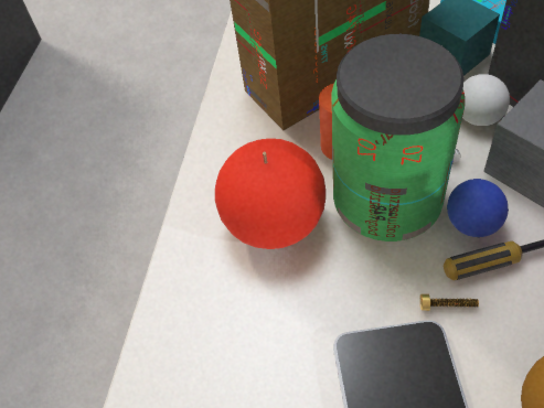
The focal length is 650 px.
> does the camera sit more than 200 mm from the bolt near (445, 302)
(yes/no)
Yes.
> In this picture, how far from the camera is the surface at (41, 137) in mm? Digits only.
1597
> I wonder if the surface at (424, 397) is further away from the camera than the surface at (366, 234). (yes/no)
No.
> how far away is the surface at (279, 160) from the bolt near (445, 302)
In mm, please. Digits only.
150
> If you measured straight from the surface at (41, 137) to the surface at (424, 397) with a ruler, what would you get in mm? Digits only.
1383
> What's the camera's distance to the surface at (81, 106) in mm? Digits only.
1645
